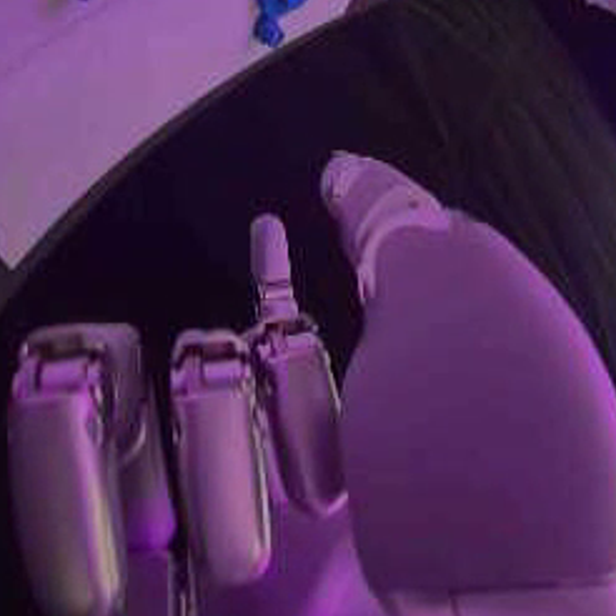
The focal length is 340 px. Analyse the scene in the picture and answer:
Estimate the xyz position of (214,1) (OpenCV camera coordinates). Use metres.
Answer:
(-0.066, -0.157, 0.182)

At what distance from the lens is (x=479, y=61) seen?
107.5 centimetres

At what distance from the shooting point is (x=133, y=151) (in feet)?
0.753

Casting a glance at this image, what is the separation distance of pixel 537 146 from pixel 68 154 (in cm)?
148.4

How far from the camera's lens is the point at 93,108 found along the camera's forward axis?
16.3cm

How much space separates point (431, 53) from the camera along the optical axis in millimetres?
944

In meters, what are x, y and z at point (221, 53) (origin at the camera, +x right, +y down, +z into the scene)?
(-0.072, -0.157, 0.234)

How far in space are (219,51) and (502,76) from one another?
4.575 feet

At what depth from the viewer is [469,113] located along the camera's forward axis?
3.105ft

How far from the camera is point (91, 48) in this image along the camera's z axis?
13.2 centimetres

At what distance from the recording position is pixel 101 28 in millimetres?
128

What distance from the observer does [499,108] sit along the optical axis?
41.15 inches

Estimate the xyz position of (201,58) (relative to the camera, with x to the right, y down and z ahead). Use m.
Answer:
(-0.082, -0.144, 0.218)

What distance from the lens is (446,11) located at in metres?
1.087
